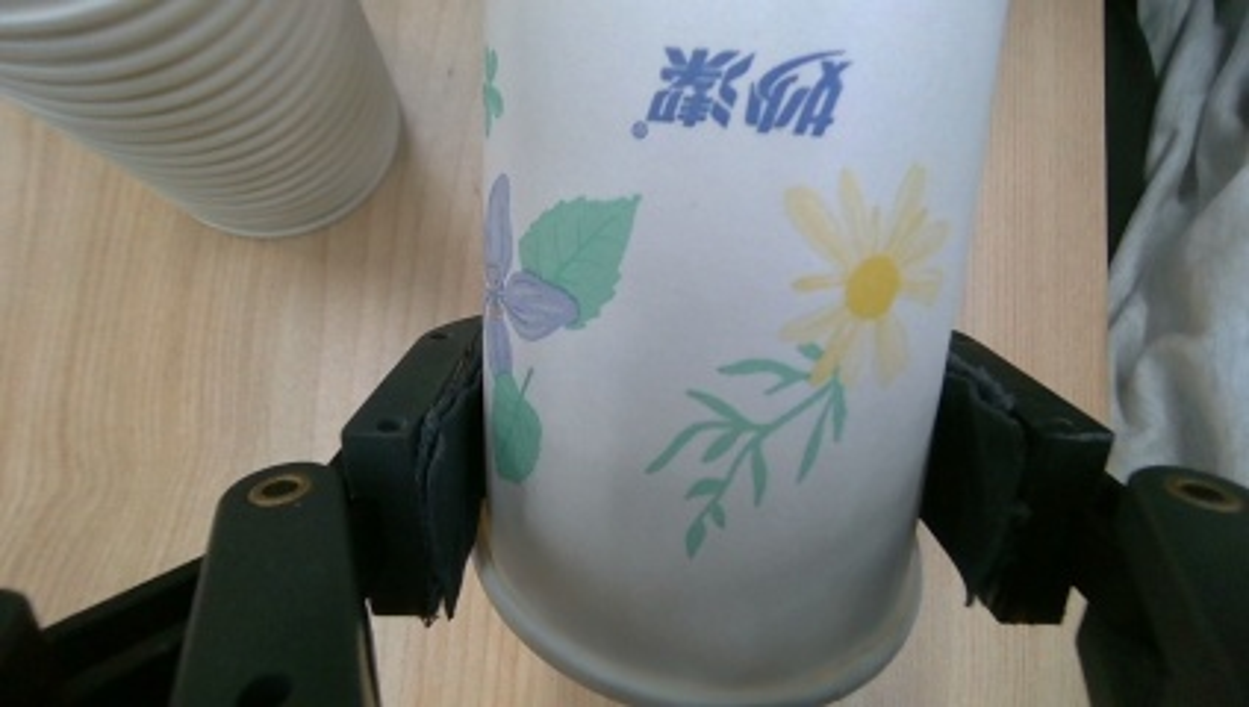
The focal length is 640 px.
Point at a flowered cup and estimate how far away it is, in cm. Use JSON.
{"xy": [708, 369], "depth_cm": 6.3}
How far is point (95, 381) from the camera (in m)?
0.171
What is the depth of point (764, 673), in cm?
7.5
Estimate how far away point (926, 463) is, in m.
0.082
